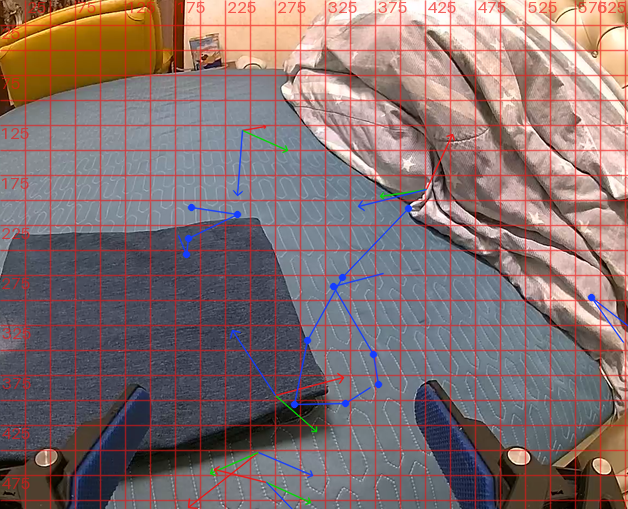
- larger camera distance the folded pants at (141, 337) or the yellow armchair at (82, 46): the yellow armchair
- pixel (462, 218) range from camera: 0.489 m
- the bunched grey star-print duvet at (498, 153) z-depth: 0.438 m
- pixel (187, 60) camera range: 1.873 m
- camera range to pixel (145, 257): 0.345 m
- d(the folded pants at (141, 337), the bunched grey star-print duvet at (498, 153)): 0.521 m
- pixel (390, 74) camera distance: 0.504 m
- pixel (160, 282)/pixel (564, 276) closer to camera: pixel (160, 282)
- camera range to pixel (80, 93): 1.116 m
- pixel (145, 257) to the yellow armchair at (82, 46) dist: 1.523 m
